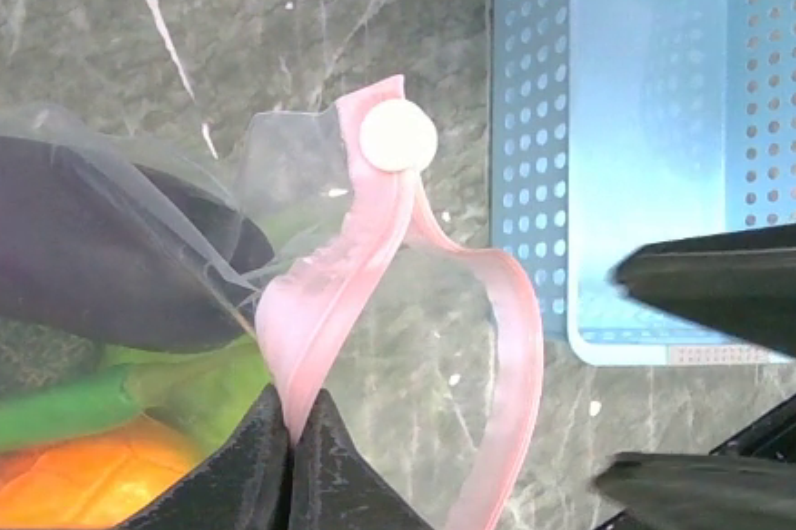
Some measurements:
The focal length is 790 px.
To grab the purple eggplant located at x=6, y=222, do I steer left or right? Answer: left
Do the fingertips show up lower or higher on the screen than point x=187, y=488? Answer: higher
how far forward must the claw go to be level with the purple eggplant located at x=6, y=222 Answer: 2.4 inches
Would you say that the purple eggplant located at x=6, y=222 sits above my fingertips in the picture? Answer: yes
